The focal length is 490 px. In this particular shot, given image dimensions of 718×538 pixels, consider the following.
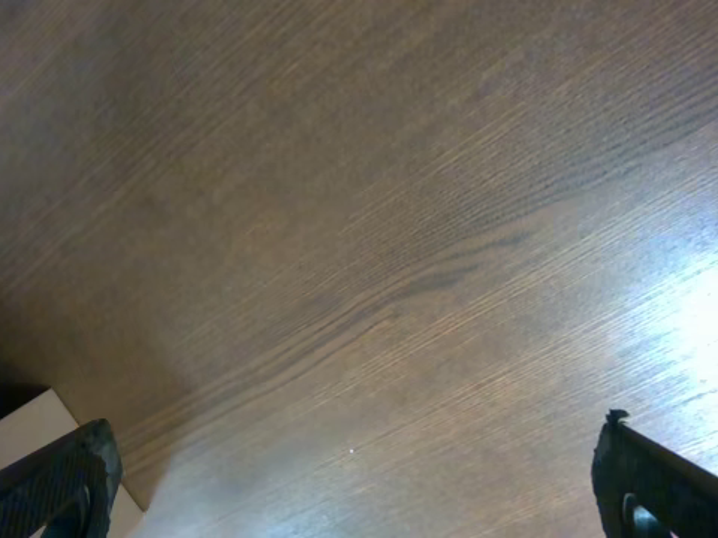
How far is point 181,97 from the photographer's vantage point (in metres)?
0.316

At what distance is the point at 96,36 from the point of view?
0.314 m

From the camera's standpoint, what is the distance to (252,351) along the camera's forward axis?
35.6 centimetres

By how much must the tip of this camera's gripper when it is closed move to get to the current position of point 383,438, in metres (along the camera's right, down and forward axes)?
(0.019, 0.091, 0.263)

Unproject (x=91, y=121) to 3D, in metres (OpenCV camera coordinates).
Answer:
(-0.183, -0.101, 0.330)

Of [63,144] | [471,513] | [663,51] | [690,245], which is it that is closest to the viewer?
[663,51]

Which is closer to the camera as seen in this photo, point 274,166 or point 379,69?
point 379,69

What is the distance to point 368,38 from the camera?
290 mm

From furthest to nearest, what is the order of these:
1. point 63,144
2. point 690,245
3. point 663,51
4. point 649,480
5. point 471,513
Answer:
point 471,513, point 63,144, point 690,245, point 663,51, point 649,480

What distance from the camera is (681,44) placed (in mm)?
267

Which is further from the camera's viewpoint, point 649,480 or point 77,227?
point 77,227

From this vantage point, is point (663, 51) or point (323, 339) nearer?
point (663, 51)

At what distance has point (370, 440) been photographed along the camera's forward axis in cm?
36.0

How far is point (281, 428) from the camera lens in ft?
1.210

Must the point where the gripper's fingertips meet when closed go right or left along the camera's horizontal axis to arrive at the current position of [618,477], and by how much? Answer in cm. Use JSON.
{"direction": "right", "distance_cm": 4.7}

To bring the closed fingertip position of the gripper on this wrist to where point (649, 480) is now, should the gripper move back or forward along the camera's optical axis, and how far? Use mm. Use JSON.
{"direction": "back", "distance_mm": 18}

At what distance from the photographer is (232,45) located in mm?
303

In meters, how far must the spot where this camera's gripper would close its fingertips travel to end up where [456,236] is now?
0.233

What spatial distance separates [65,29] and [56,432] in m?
0.296

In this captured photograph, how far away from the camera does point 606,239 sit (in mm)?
300

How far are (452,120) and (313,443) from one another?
25.2 cm

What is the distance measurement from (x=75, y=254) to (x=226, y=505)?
232 mm

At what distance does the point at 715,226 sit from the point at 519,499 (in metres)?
0.227

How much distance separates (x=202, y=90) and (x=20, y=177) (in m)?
0.157

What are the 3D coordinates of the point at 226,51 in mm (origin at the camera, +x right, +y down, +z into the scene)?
(-84, -138, 305)

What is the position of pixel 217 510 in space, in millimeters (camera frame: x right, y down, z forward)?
(-117, 200, 399)
